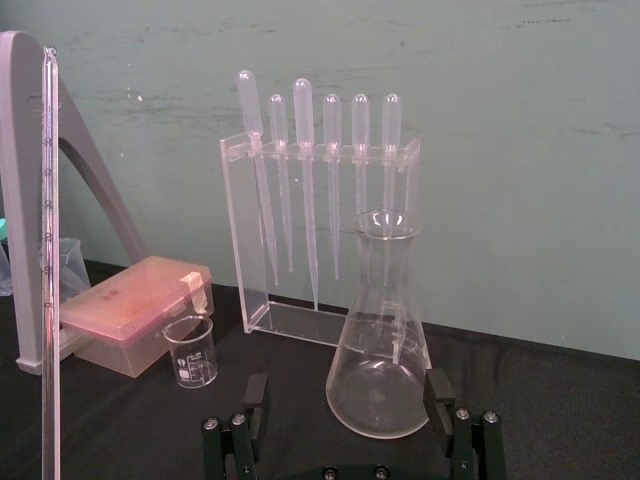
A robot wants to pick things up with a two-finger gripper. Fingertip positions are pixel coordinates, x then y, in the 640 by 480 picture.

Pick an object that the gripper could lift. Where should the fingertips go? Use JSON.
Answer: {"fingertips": [[157, 366], [229, 345]]}

